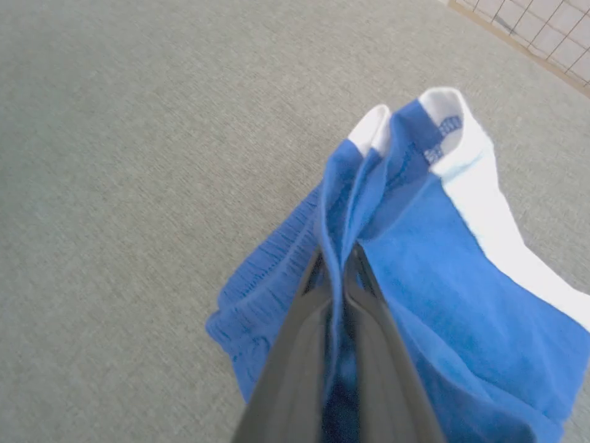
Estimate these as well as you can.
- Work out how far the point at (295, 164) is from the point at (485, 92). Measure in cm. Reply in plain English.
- The distance is about 15.5cm.
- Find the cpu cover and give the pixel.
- No cpu cover in view, so I can't say.
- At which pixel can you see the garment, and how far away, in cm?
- (462, 289), 14.0cm
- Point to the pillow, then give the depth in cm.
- I can't tell, because I don't see any pillow.
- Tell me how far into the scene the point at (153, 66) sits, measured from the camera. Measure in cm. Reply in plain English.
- 21.7cm, roughly.
